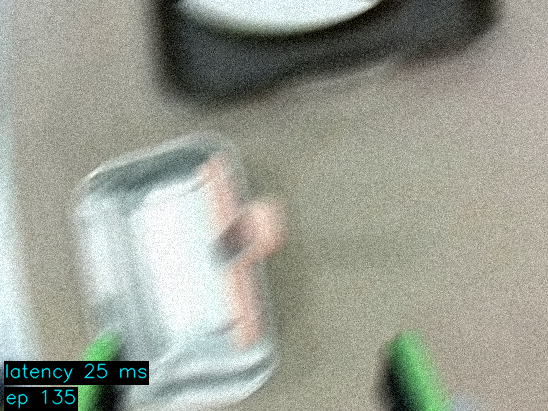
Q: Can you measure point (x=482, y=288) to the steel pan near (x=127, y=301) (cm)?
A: 28 centimetres
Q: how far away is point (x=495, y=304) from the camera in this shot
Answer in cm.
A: 33 centimetres
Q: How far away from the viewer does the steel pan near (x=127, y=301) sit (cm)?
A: 37 centimetres
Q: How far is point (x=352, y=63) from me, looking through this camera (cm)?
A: 33 centimetres
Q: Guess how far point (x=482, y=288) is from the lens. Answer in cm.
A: 33 centimetres
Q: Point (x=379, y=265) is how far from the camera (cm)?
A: 35 centimetres
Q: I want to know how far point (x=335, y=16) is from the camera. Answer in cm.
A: 35 centimetres
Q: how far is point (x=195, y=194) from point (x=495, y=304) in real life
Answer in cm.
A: 24 centimetres
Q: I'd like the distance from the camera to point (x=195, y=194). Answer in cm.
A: 33 centimetres
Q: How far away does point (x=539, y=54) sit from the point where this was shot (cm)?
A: 34 centimetres
